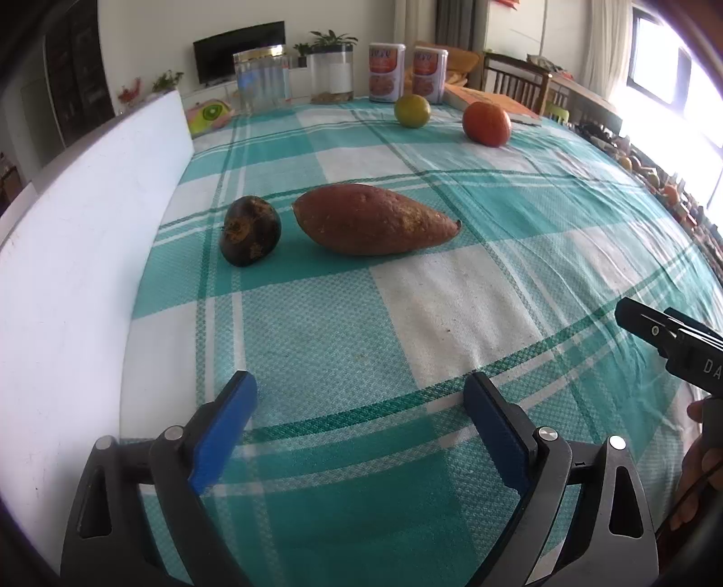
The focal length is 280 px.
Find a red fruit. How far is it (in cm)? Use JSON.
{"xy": [485, 123], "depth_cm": 26.9}
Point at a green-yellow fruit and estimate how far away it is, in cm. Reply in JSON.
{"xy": [412, 111], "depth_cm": 29.3}
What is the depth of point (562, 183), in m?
0.252
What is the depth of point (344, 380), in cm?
11.7
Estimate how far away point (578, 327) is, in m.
0.130
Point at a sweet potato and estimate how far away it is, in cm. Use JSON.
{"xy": [350, 219], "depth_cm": 13.8}
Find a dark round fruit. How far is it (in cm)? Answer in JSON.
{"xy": [252, 223], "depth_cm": 14.5}
